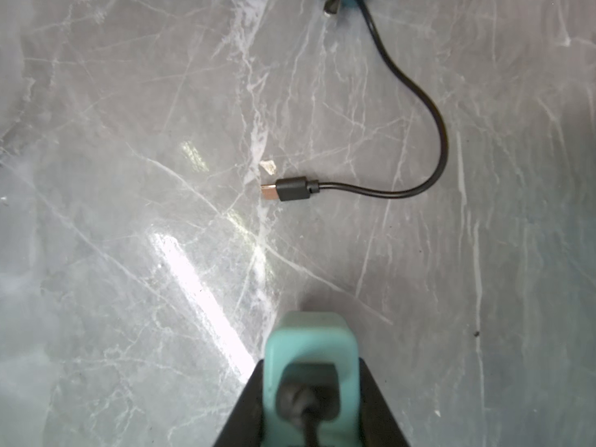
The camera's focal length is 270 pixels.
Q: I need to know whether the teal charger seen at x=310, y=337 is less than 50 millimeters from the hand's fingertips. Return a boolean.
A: true
